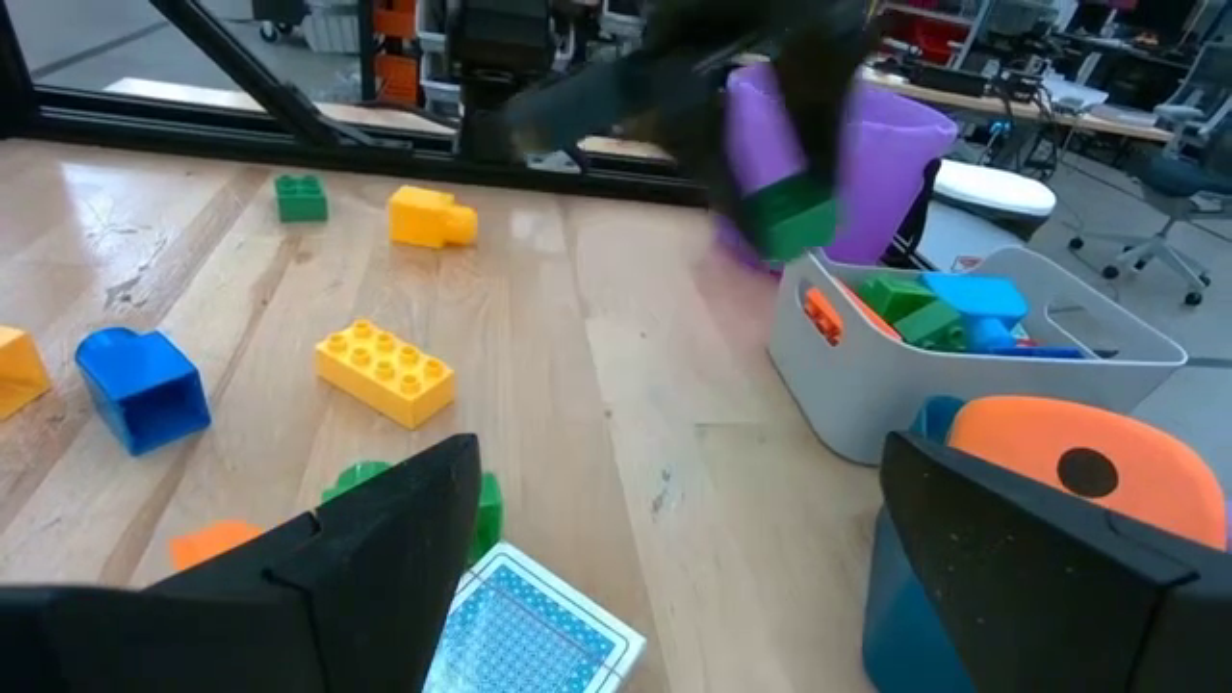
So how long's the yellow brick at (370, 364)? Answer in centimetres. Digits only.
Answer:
6.5
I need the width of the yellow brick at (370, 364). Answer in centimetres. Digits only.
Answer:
3.6
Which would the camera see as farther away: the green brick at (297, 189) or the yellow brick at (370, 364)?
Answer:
green brick
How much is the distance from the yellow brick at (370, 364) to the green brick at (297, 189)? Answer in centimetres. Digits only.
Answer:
21.3
